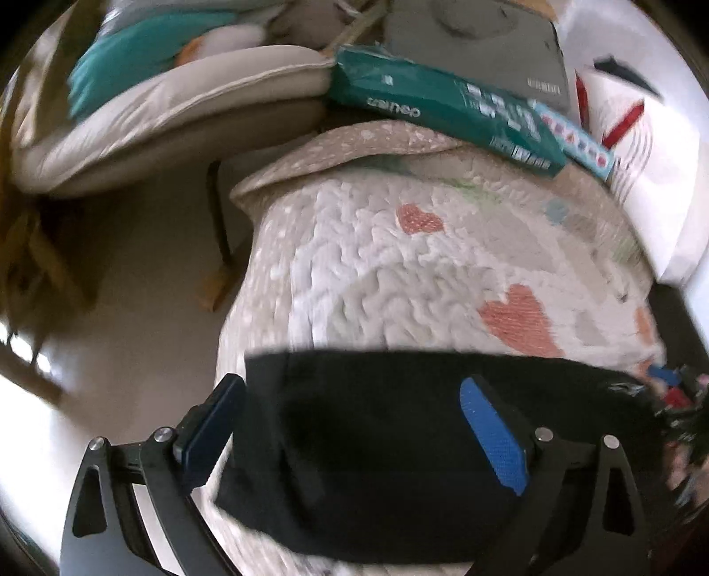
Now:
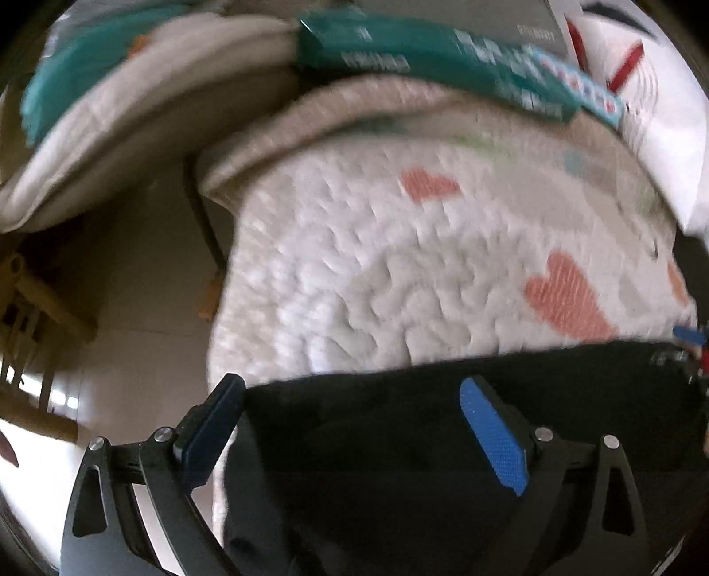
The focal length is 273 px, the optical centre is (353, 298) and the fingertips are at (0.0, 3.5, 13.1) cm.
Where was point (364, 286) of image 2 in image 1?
[358, 290]
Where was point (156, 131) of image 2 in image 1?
[201, 134]
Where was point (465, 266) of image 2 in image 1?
[436, 286]
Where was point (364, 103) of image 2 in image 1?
[378, 143]
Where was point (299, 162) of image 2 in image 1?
[318, 186]
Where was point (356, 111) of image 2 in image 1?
[371, 150]
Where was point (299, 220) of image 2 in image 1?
[314, 234]
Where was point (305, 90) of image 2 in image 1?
[331, 124]
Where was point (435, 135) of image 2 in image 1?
[433, 177]
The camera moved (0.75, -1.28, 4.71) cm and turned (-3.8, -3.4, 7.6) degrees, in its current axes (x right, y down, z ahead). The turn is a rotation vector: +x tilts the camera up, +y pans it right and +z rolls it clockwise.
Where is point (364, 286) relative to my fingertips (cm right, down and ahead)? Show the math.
Match in image 1: (358, 290)
Lens distortion: small
Without the rotation = (358, 290) rotated by (3.8, 3.4, -7.6) degrees = (372, 270)
Shift in y = 270 - 286 = -16 px
Pixels from centre = 270 - 298 = -28 px
Depth = (focal length × move down - pixels from centre × move ahead) / shift = (273 × (-1.28) - (-28) × 4.71) / (-16) = (-349.44 - (-131.88)) / (-16) = -217.56 / (-16) = 13.6 cm
Right of the camera = (x - centre x) × depth / focal length = (364 - 353) × 13.6 / 273 = 0.5 cm
Down from the camera = (y - centre y) × depth / focal length = (286 - 298) × 13.6 / 273 = -0.6 cm
Offset = (right, down, depth) - fingertips = (0.5, -0.6, 13.6) - (0.0, 3.5, 13.1) = (0.5, -4.1, 0.5) cm
Is that point where the fingertips would close? no
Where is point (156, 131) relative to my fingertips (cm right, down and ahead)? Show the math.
Match in image 1: (201, 134)
Lens distortion: too large to triangulate
Depth by eye ≈ 14.5 cm
Right of the camera ≈ -15.8 cm
Down from the camera ≈ -13.4 cm
Offset = (right, down, depth) - fingertips = (-15.8, -13.4, 14.5) - (0.0, 3.5, 13.1) = (-15.8, -16.9, 1.4) cm
Is that point where the fingertips would close? no
